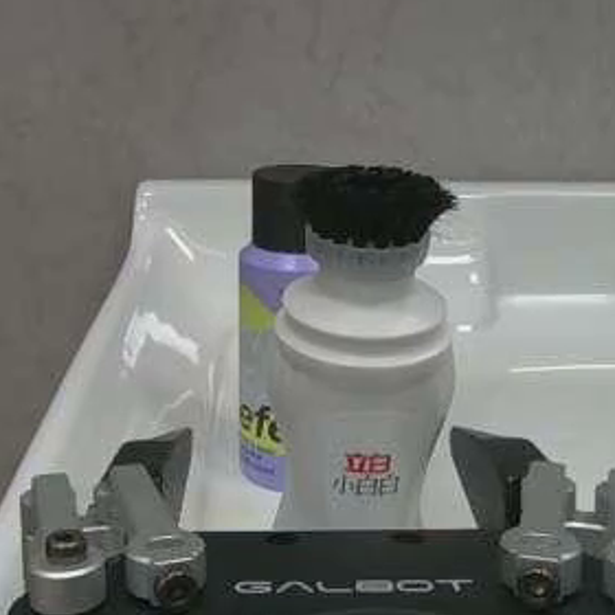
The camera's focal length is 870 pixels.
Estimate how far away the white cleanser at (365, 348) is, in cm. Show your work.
Real span ~ 3.8 cm
Edge pixels: (273, 348), (453, 348)
Span in the image = 453 - 273 = 180 px
Distance from the camera = focal length * real span / span in the image = 870 * 3.8 / 180 = 18.4 cm
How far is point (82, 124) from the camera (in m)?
0.532
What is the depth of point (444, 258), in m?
0.518
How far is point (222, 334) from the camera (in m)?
0.488
